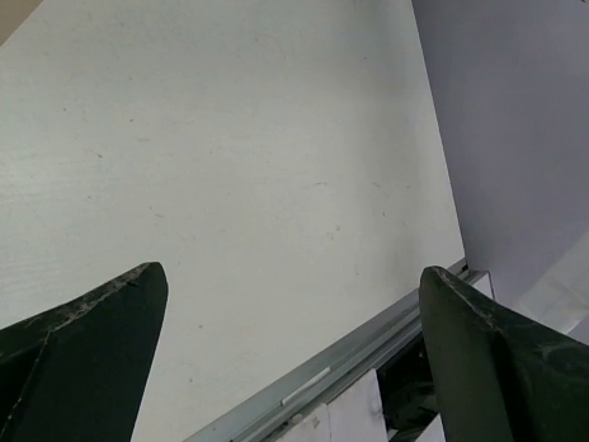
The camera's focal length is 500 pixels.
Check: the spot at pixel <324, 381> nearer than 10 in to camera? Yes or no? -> no
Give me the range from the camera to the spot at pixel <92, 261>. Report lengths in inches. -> 12.2
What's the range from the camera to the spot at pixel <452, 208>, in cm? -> 77.9
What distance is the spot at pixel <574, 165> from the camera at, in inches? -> 28.6
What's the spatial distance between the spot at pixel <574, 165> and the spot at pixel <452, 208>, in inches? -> 7.4
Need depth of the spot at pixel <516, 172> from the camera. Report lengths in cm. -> 77.8
